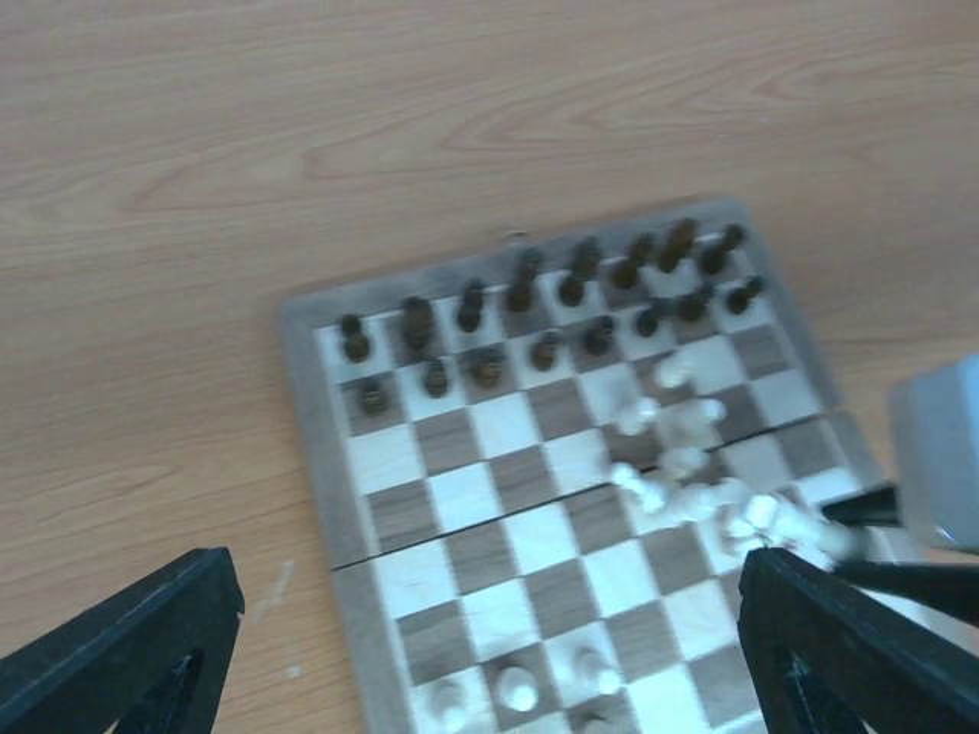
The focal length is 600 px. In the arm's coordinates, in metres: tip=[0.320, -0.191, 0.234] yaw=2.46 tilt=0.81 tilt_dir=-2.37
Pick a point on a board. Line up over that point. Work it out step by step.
Board: pixel (314, 457)
Going straight down, the gripper lands at: (436, 597)
Error right in the image ≈ -0.062 m
Error up in the image ≈ 0.065 m
Image right, in the arm's axes = (cos(yaw), sin(yaw)) = (cos(2.46), sin(2.46)) = (-0.777, 0.630)
Image up, in the arm's axes = (-sin(yaw), cos(yaw)) = (-0.630, -0.777)
Move = error right · image right + error up · image up = -0.062 · (-0.777, 0.630) + 0.065 · (-0.630, -0.777) = (0.007, -0.090) m
Goal = tip + move = (0.320, -0.191) + (0.007, -0.090) = (0.327, -0.281) m
Distance to move = √(0.007² + (-0.090)²) = 0.090 m
Lined up to begin with (within 0.02 m)? 0.090 ≥ 0.02, so no
